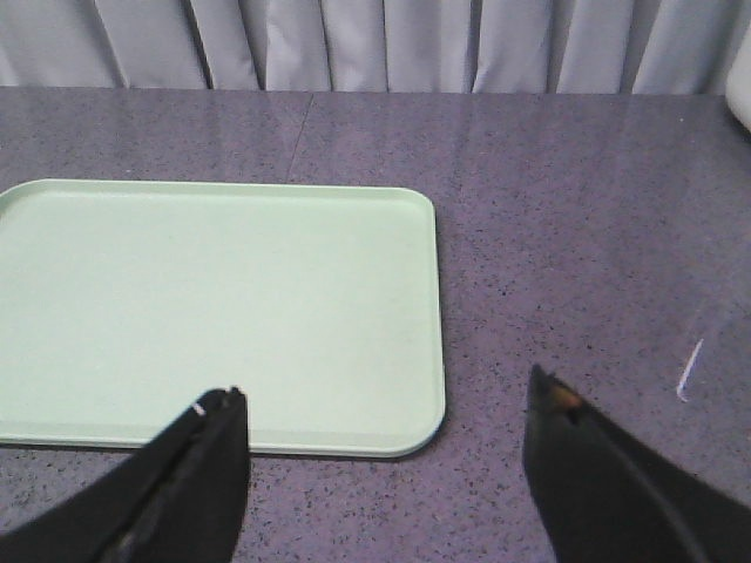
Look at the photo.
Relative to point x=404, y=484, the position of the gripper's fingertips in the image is higher.
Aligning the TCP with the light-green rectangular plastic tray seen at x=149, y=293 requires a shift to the left.
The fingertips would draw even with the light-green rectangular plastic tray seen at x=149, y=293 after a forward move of 29 cm.
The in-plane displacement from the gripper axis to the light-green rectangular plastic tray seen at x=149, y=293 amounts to 17 cm left and 9 cm down.
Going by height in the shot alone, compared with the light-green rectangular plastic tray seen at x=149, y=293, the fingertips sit lower.
